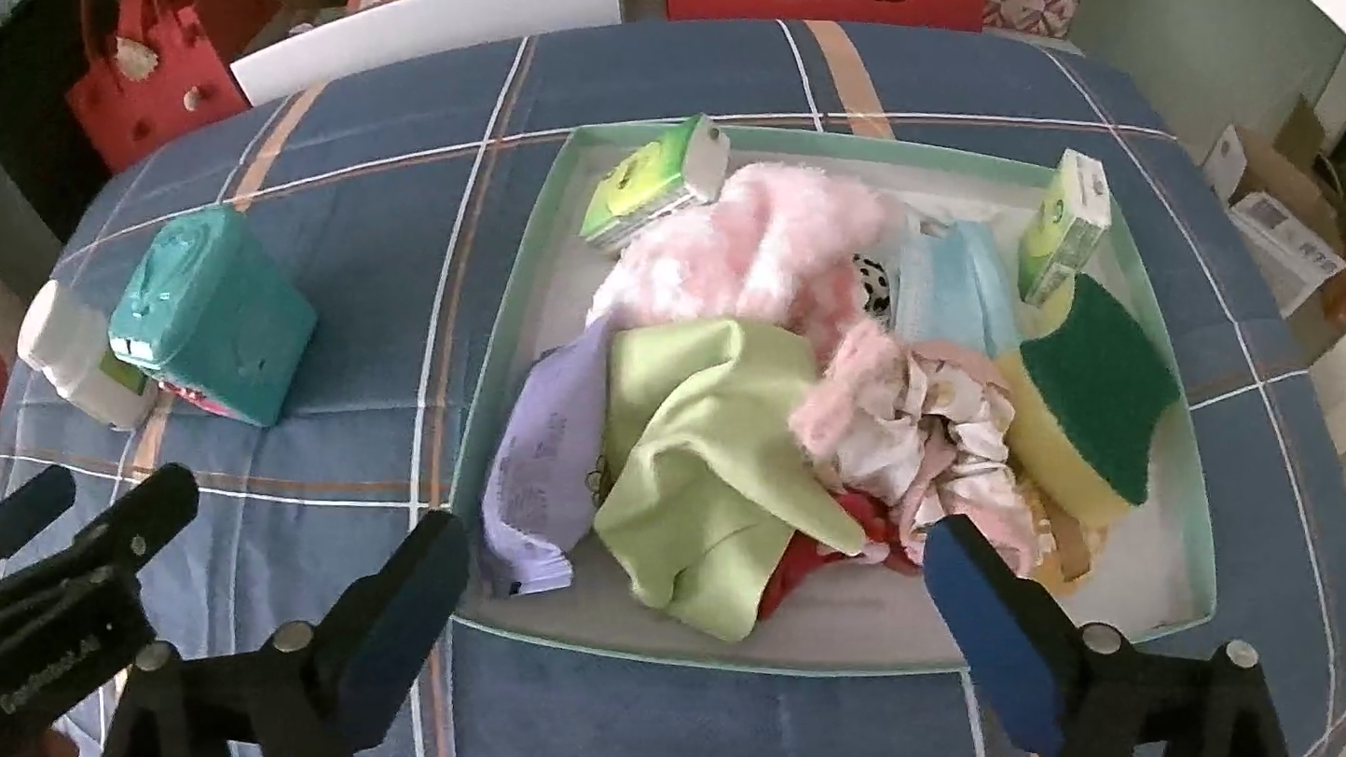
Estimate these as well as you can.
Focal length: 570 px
**Would turning the camera left swing it away from or toward the blue mask at (953, 292)?
A: away from B: toward**
A

**Cutting the print down the middle and keeping only the right piece, would you still have most of the pink floral scrunchie at (915, 432)?
A: no B: yes**
B

